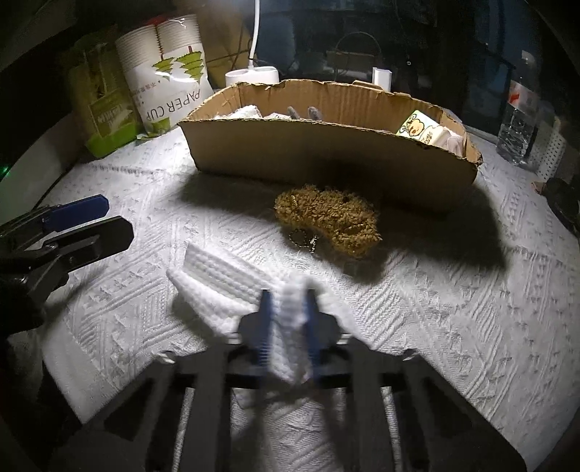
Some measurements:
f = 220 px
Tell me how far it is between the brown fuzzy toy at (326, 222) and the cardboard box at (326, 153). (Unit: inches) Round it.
2
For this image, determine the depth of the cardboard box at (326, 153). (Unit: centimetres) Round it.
15
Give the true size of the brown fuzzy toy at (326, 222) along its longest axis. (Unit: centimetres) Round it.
7
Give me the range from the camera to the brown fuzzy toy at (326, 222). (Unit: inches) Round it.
6
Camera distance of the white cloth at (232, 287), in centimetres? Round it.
13
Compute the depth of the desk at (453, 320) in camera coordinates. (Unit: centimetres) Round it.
11
